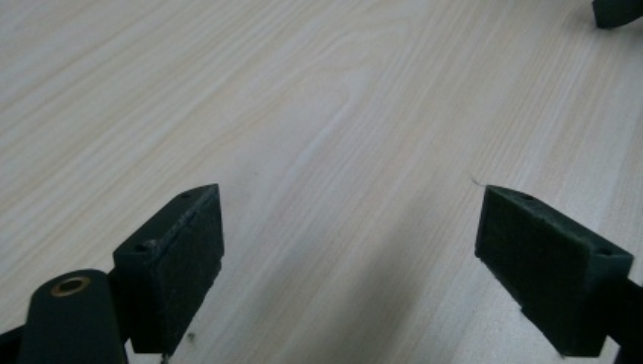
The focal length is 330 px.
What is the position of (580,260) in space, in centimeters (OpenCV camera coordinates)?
(5.1, 1.5, 6.5)

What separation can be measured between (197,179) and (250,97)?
0.051 metres

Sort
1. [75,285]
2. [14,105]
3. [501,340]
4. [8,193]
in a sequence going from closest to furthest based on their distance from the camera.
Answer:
1. [75,285]
2. [501,340]
3. [8,193]
4. [14,105]

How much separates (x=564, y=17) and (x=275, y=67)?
0.174 m

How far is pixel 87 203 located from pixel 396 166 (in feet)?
0.457

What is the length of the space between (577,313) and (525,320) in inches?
2.62

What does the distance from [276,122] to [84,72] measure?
11.3 centimetres

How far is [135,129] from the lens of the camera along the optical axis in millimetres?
161

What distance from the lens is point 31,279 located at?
0.130 m

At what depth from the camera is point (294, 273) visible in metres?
0.130

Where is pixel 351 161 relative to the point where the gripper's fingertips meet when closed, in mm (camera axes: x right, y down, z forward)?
(4, -17, 39)

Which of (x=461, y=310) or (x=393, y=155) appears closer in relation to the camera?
(x=461, y=310)

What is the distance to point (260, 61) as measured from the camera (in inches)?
7.11

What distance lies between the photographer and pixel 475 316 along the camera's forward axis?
0.123m

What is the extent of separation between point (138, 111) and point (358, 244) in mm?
128

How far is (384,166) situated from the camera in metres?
0.151

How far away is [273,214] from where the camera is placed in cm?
14.1

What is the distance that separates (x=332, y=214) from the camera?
141 mm

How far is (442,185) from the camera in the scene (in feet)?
0.481

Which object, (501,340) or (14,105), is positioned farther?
(14,105)

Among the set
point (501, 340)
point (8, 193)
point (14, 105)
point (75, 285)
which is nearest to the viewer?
point (75, 285)

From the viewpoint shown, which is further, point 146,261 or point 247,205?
point 247,205

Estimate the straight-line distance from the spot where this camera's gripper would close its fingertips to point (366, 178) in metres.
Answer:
0.038

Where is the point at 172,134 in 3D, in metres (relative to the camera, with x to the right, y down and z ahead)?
(-0.073, -0.023, 0.160)

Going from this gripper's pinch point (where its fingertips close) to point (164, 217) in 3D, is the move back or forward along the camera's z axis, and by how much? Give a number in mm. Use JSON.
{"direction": "back", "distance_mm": 38}

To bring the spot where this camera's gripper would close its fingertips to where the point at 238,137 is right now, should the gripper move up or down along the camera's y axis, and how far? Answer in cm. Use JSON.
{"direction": "up", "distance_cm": 2.9}

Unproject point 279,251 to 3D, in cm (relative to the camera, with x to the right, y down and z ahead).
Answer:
(-1.7, 2.8, 13.4)
